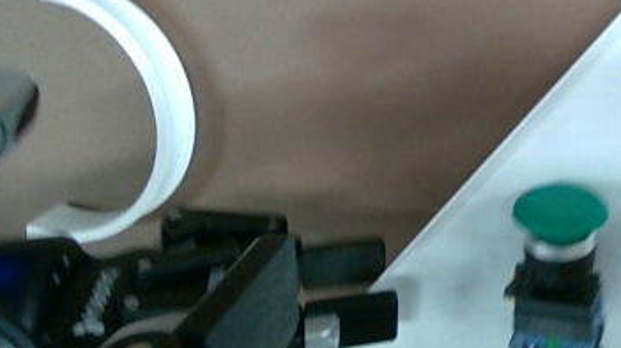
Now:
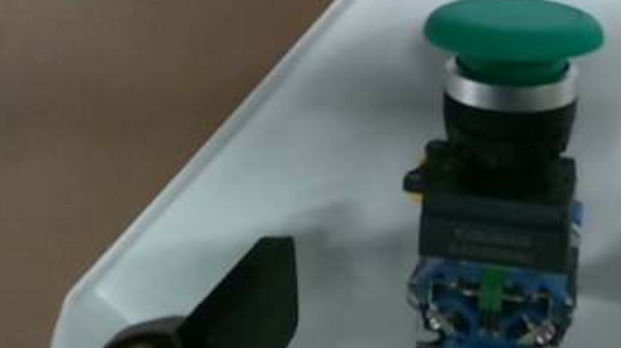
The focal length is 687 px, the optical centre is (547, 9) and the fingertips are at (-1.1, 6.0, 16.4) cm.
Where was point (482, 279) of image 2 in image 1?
[547, 346]
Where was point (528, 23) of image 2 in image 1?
[568, 212]
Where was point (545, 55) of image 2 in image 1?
[577, 229]
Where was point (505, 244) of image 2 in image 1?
[558, 328]
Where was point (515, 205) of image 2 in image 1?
[563, 306]
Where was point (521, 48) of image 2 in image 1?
[564, 225]
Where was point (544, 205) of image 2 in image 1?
[578, 307]
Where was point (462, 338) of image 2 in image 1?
out of view
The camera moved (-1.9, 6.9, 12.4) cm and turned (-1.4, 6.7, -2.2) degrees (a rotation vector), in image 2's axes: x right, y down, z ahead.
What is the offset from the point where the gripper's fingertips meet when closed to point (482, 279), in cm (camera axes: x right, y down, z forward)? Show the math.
Match in image 1: (547, 346)
Lens distortion: small
With the camera's turn undone = (547, 346) rotated by (1.4, -6.7, 2.2) degrees = (454, 326)
Parallax in y = 326 - 279 = 47 px
Pixels from centre = 326 - 9 = 317 px
Depth = (focal length * move down - pixels from centre * move ahead) / parallax = (687 * 6.9 - 317 * 12.4) / 47 = (4740.3 - 3930.8) / 47 = 809.5 / 47 = 17.2 cm
Right of the camera = (x - centre x) * depth / focal length = (482 - 547) * 17.2 / 687 = -1.6 cm
Down from the camera = (y - centre y) * depth / focal length = (279 - 9) * 17.2 / 687 = 6.8 cm
From the fingertips = (right, down, depth) - fingertips = (-1.6, 6.8, 17.2) - (-1.1, 6.0, 16.4) = (-0.5, 0.8, 0.8) cm
Between the fingers? maybe
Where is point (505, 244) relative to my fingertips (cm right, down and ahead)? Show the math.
Match in image 1: (558, 328)
Lens distortion: small
With the camera's turn undone = (558, 328) rotated by (1.4, -6.7, 2.2) degrees = (466, 308)
Parallax in y = 308 - 244 = 64 px
Pixels from centre = 308 - 9 = 299 px
Depth = (focal length * move down - pixels from centre * move ahead) / parallax = (687 * 6.9 - 299 * 12.4) / 64 = (4740.3 - 3707.6) / 64 = 1032.7 / 64 = 16.1 cm
Right of the camera = (x - centre x) * depth / focal length = (505 - 547) * 16.1 / 687 = -1.0 cm
Down from the camera = (y - centre y) * depth / focal length = (244 - 9) * 16.1 / 687 = 5.5 cm
From the fingertips = (right, down, depth) - fingertips = (-1.0, 5.5, 16.1) - (-1.1, 6.0, 16.4) = (0.1, -0.5, -0.3) cm
Between the fingers? yes
